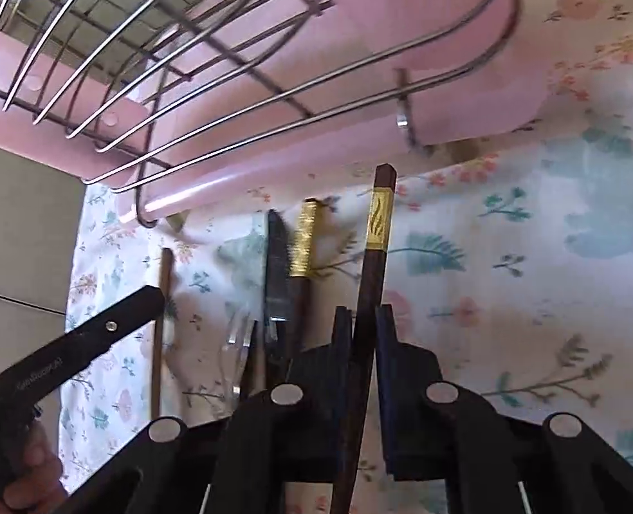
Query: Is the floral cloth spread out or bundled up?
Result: Spread out
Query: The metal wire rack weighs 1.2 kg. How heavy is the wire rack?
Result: 1.2 kg
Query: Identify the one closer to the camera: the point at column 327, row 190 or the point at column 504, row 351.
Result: the point at column 504, row 351
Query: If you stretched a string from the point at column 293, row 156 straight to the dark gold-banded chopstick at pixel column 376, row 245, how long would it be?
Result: 6.1 cm
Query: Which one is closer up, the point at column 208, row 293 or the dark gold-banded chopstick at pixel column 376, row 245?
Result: the dark gold-banded chopstick at pixel column 376, row 245
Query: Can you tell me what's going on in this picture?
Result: A black gripper holds a dark stick with a gold band above a floral cloth with some cutlery on it, next to a pink container and a metal wire rack.
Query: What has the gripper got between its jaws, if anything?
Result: A dark stick with a gold band
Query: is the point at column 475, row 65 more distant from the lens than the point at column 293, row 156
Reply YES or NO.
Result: NO
